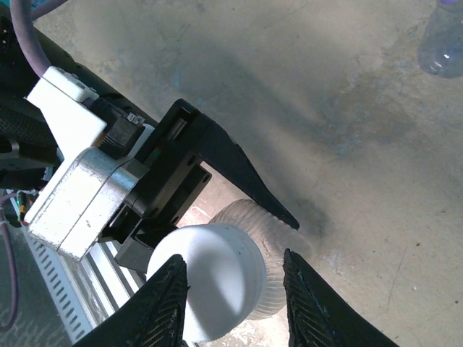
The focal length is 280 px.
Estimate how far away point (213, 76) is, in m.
0.350
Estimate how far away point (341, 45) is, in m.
0.298
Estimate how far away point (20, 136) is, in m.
0.175
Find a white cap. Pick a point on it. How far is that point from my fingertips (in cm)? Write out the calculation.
Where the fingertips would meet: at (235, 268), depth ≈ 9.6 cm
White cap: at (226, 267), depth ≈ 9.6 cm
Forward = object depth - fingertip depth = 9.6 - 9.6 = 0.0 cm
Right of the fingertips ≈ -0.3 cm
Down from the fingertips ≈ 0.0 cm
Straight-line distance = √(forward² + right² + down²) = √(0.0² + (-0.3)² + 0.0²) = 0.3 cm
